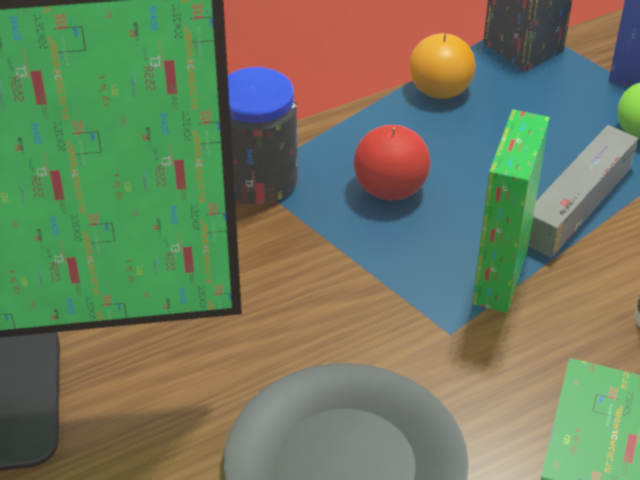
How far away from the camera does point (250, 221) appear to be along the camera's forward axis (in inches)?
54.54

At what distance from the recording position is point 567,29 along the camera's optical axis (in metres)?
1.583

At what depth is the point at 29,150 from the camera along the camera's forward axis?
1.001 metres

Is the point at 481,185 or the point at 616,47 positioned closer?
the point at 481,185

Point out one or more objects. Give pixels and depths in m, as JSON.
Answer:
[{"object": "box", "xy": [509, 209], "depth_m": 1.195}]

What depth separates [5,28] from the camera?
0.920 metres

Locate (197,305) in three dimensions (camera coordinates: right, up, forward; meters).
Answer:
(-0.110, -0.059, 1.151)

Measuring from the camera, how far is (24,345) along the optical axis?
1.246 metres

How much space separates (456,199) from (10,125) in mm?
581

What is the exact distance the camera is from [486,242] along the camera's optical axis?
1234 mm

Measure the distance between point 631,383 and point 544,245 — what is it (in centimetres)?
20.6

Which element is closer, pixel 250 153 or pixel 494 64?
pixel 250 153

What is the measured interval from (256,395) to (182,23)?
1.320 feet

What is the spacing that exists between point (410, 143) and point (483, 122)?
0.174 metres

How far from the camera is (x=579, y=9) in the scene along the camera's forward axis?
3278 millimetres

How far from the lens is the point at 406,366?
1.242 metres

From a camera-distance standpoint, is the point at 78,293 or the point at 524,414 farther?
the point at 524,414

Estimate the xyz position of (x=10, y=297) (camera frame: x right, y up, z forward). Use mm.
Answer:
(-269, -50, 1112)
